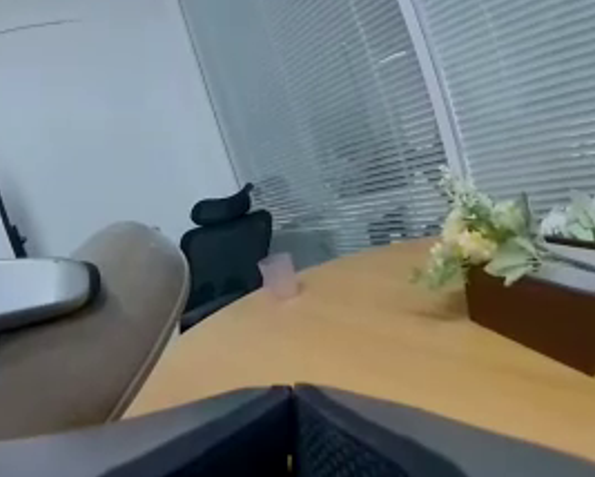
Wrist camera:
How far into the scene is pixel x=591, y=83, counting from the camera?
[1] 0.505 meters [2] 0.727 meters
1
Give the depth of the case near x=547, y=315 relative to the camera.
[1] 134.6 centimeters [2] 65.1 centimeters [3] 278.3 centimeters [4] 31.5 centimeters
4
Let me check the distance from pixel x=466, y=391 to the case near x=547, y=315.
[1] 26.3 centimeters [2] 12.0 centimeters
2
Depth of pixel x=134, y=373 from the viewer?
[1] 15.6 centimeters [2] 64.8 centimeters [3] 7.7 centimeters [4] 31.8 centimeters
1
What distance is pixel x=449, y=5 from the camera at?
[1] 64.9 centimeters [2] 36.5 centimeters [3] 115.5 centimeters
1
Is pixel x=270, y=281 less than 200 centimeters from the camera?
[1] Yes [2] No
1
